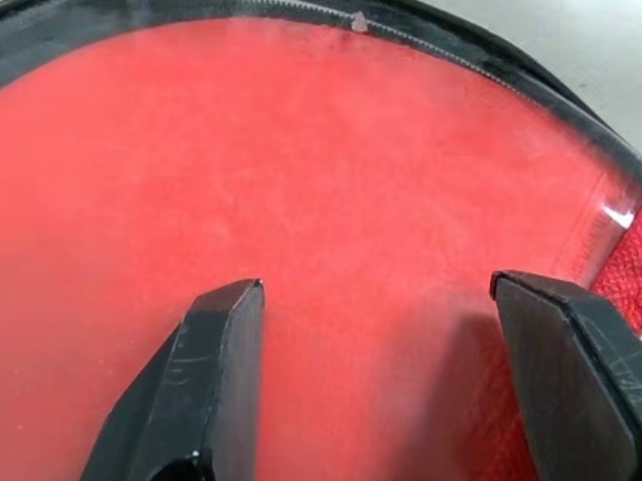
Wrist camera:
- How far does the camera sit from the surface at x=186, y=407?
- 2.6 inches
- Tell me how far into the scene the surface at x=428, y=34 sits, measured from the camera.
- 6.5 inches
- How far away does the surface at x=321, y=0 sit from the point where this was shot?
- 6.5 inches
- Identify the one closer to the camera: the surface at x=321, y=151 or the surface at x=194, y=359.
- the surface at x=194, y=359
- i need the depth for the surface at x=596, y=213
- 5.2 inches
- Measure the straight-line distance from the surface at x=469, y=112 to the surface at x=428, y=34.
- 1.2 inches
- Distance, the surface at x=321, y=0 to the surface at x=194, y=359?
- 4.9 inches
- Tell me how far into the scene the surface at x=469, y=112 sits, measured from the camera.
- 5.9 inches
